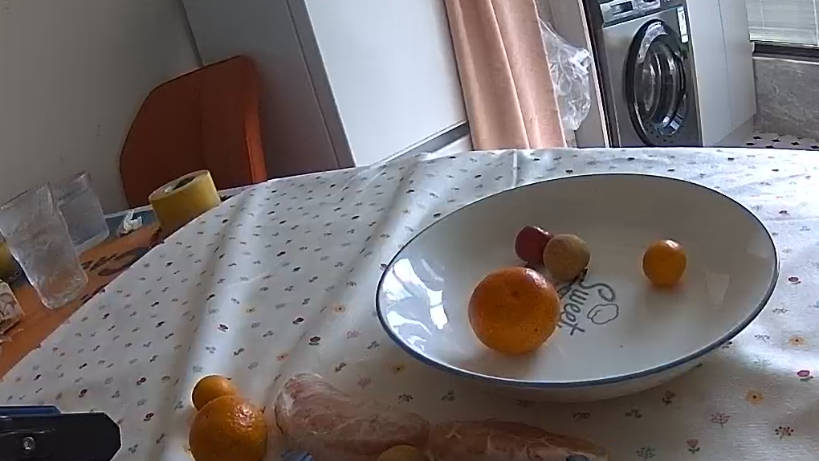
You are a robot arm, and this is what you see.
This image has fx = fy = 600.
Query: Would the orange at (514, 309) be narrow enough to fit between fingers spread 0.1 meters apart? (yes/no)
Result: yes
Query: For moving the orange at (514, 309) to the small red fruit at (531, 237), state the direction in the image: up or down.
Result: up
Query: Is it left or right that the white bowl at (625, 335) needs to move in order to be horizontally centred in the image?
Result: left
